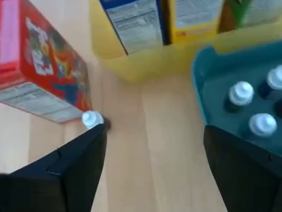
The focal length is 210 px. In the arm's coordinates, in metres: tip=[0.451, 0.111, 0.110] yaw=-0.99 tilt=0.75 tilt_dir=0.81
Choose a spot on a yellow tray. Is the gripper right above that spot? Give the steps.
Yellow tray: pixel (140, 66)
Where the gripper would land: (170, 156)
Error right in the picture ~ -0.021 m
Error up in the picture ~ 0.083 m
Picture right, in the arm's axes = (cos(yaw), sin(yaw)) = (cos(-0.99), sin(-0.99)) = (0.549, -0.836)
Picture up, in the arm's axes = (-sin(yaw), cos(yaw)) = (0.836, 0.549)
Move = error right * picture right + error up * picture up = -0.021 * (0.549, -0.836) + 0.083 * (0.836, 0.549) = (0.058, 0.063) m
New position = tip + move = (0.451, 0.111) + (0.058, 0.063) = (0.509, 0.174) m
Length of the move = sqrt(0.058**2 + 0.063**2) = 0.086 m
Lined up (within 0.02 m)? 0.086 >= 0.02, so no
